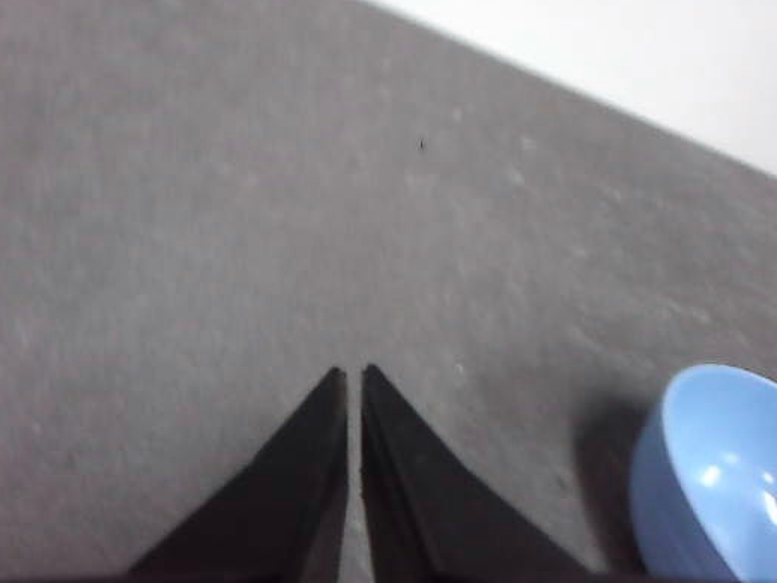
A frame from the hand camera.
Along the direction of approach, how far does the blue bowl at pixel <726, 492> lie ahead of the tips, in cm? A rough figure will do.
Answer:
Roughly 13 cm.
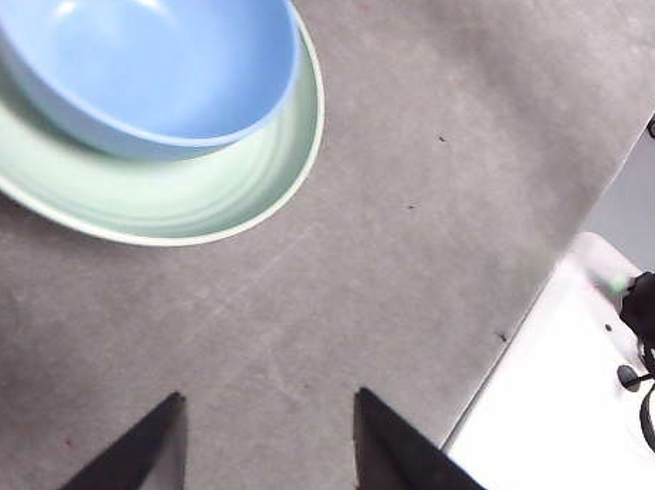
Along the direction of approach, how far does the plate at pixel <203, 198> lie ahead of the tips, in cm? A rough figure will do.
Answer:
Roughly 25 cm.
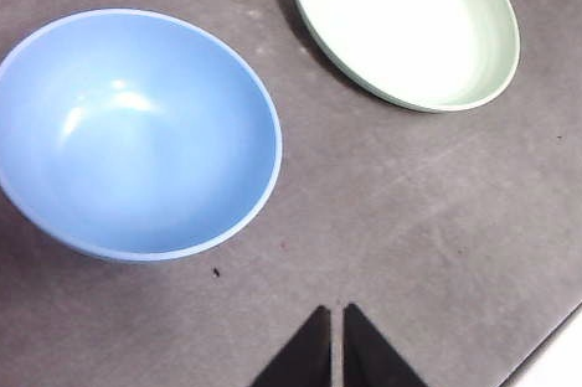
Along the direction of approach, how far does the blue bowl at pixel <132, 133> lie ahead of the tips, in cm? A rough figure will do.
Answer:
Roughly 20 cm.
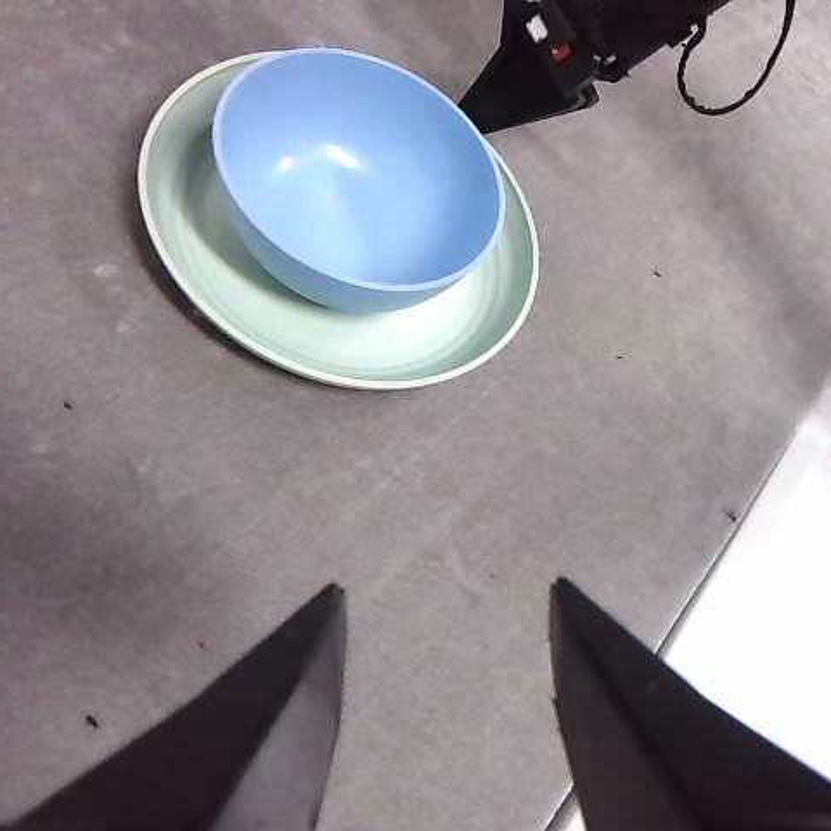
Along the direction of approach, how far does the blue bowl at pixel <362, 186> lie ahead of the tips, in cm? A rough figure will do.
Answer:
Roughly 34 cm.
